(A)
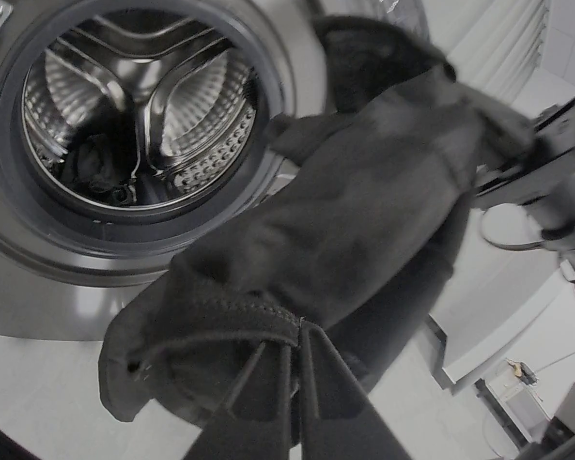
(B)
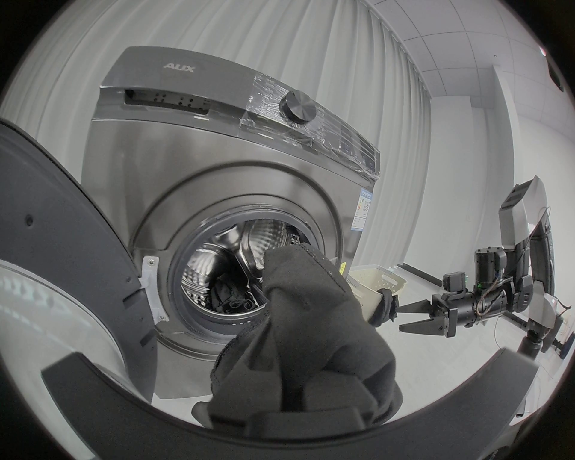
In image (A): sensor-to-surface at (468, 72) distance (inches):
43.4
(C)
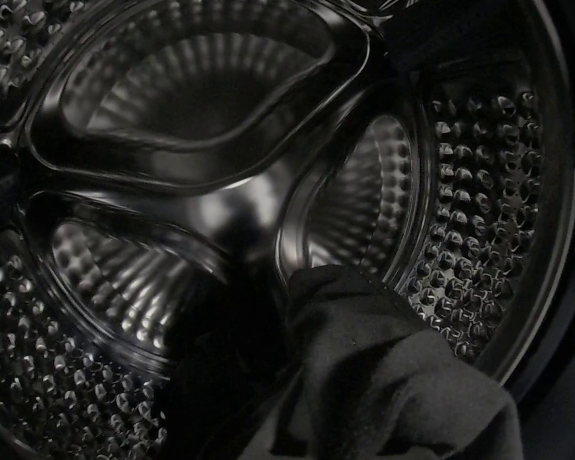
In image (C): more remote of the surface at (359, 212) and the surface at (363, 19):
surface at (359, 212)
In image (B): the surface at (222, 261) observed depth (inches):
21.7
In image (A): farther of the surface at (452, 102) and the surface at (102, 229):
surface at (102, 229)
